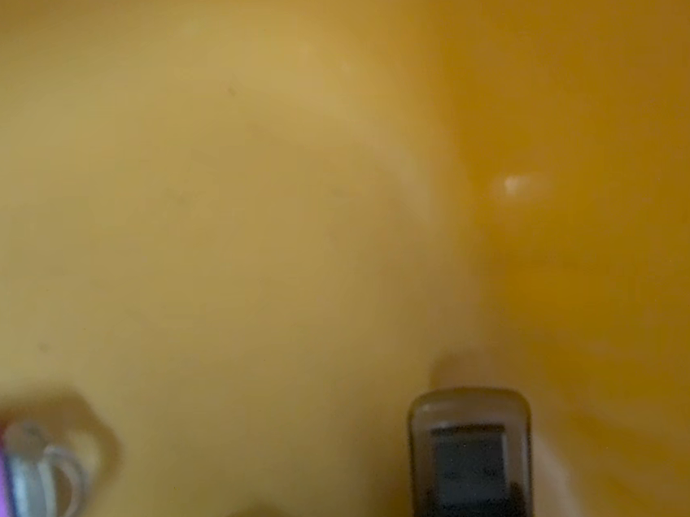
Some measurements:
**Question:** How far does the camera sit from pixel x=54, y=41? Give it in cm.
**Answer:** 8.1 cm

**Question:** What's the range from the camera to pixel x=299, y=319? Give it in cm.
**Answer:** 9.3 cm

**Question:** Estimate depth: pixel x=408, y=146. Give it in cm.
**Answer:** 9.5 cm

**Question:** How far from the camera would you say pixel x=108, y=398 is? Give it in cm.
**Answer:** 8.7 cm

**Question:** What's the distance to pixel x=611, y=507 from the camera position? Give it in cm.
**Answer:** 10.4 cm

